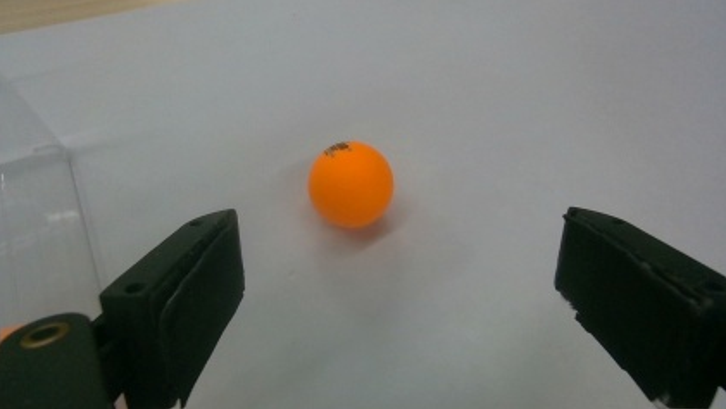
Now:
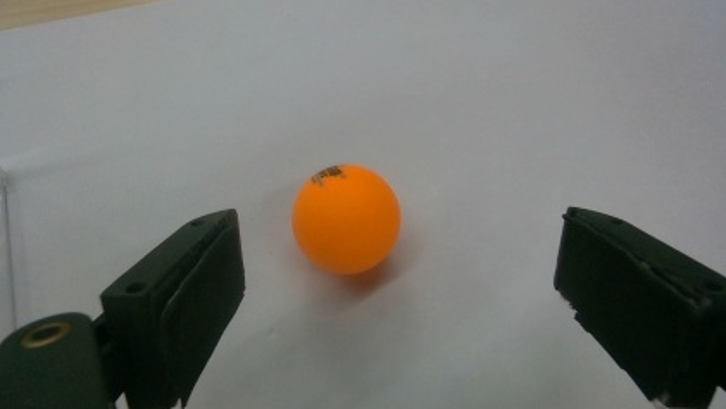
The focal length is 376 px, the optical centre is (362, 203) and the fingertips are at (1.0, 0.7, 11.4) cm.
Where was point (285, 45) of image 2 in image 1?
[292, 42]
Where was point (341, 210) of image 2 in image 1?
[348, 176]
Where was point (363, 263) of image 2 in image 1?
[362, 219]
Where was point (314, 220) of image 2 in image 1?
[326, 185]
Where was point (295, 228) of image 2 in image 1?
[310, 191]
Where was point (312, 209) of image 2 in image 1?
[324, 176]
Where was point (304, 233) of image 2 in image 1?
[317, 196]
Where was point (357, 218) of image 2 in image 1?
[361, 182]
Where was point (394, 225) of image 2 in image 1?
[388, 191]
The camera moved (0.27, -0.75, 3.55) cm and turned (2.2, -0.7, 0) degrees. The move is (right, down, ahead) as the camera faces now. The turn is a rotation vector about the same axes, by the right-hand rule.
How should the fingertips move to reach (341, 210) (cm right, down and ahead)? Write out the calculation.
Same point in image 1: (348, 176)
Lens distortion: small
Corrected for the turn = (348, 176) rotated by (-2.2, 0.7, 0) degrees = (353, 190)
Disparity in y = 190 - 210 = -20 px
Pixels from centre = 190 - 203 = -13 px
Depth = (focal length * move down - pixels from centre * move ahead) / disparity = (376 * (-0.75) - (-13) * 3.55) / (-20) = (-282 - (-46.15)) / (-20) = -235.85 / (-20) = 11.8 cm
Right of the camera = (x - centre x) * depth / focal length = (341 - 362) * 11.8 / 376 = -0.7 cm
Down from the camera = (y - centre y) * depth / focal length = (210 - 203) * 11.8 / 376 = 0.2 cm
Offset = (right, down, depth) - fingertips = (-0.7, 0.2, 11.8) - (1.0, 0.7, 11.4) = (-1.7, -0.5, 0.4) cm
Between the fingers? maybe
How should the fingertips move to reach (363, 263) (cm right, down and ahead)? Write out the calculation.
Same point in image 1: (362, 219)
Lens distortion: small
Corrected for the turn = (362, 219) rotated by (-2.2, 0.7, 0) degrees = (367, 233)
Disparity in y = 233 - 263 = -30 px
Pixels from centre = 233 - 203 = 30 px
Depth = (focal length * move down - pixels from centre * move ahead) / disparity = (376 * (-0.75) - 30 * 3.55) / (-30) = (-282 - 106.5) / (-30) = -388.5 / (-30) = 12.9 cm
Right of the camera = (x - centre x) * depth / focal length = (363 - 362) * 12.9 / 376 = 0.0 cm
Down from the camera = (y - centre y) * depth / focal length = (263 - 203) * 12.9 / 376 = 2.1 cm
Offset = (right, down, depth) - fingertips = (0.0, 2.1, 12.9) - (1.0, 0.7, 11.4) = (-1.0, 1.4, 1.5) cm
Between the fingers? maybe
